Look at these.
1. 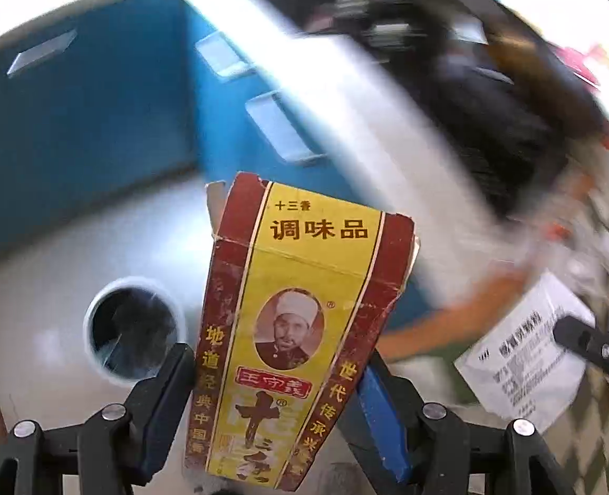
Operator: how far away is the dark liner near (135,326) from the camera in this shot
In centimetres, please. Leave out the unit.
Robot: 75.1
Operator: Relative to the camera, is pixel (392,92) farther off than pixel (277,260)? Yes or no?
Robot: Yes
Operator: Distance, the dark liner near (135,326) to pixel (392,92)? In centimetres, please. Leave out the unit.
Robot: 78.7
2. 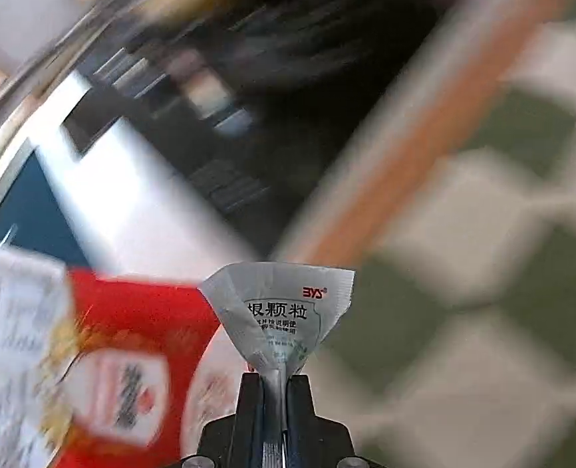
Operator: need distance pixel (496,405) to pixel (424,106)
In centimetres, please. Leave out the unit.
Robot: 20.3
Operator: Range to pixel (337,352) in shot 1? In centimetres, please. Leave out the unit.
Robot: 9.6
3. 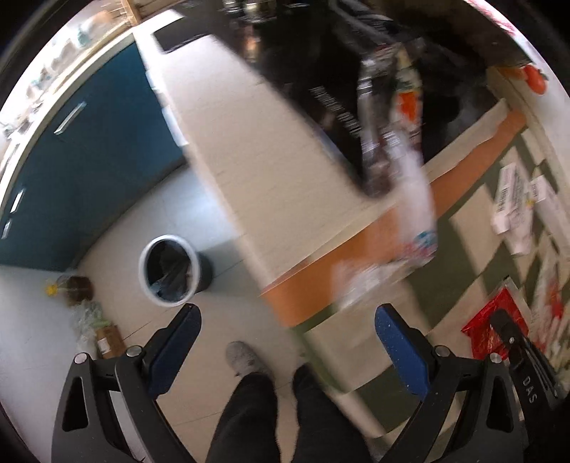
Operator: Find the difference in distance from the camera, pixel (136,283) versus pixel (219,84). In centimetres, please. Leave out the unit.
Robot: 75.1
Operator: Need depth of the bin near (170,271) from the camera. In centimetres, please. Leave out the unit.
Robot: 77.9
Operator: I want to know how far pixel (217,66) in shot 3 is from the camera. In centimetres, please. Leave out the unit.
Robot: 19.0
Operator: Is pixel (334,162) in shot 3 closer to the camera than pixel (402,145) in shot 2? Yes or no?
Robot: Yes
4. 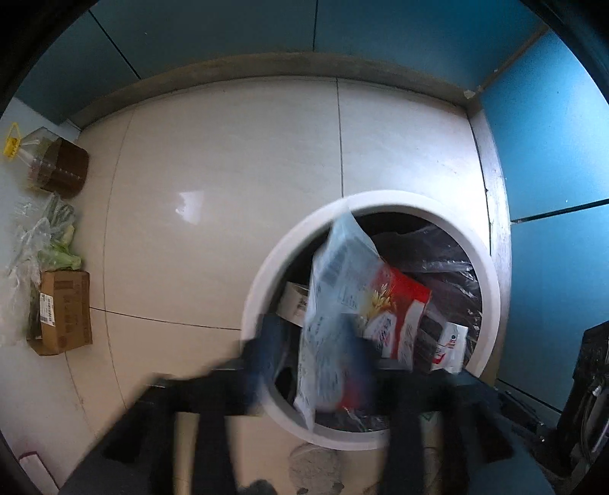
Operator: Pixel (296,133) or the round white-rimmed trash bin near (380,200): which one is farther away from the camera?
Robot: pixel (296,133)
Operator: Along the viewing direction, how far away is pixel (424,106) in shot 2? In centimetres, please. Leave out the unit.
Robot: 27.6
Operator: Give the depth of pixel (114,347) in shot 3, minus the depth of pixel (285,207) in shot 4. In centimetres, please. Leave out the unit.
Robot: 33.5
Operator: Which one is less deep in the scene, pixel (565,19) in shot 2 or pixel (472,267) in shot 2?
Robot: pixel (472,267) in shot 2
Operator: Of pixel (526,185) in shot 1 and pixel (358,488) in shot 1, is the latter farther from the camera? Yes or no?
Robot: Yes
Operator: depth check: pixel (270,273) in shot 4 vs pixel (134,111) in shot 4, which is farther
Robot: pixel (134,111) in shot 4
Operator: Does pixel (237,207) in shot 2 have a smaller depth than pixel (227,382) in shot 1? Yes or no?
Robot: No
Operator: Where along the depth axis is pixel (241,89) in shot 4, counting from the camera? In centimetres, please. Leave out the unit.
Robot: 45.9
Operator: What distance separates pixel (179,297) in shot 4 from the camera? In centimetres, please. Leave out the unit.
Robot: 44.0
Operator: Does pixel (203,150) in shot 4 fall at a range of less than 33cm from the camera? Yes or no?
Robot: No
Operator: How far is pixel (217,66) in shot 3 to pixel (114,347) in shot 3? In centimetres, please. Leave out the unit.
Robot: 128.7
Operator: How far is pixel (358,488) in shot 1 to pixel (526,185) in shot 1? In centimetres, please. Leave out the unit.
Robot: 99.5
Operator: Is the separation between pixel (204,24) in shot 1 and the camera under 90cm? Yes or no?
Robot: Yes
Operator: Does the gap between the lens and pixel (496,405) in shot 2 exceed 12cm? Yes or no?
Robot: Yes
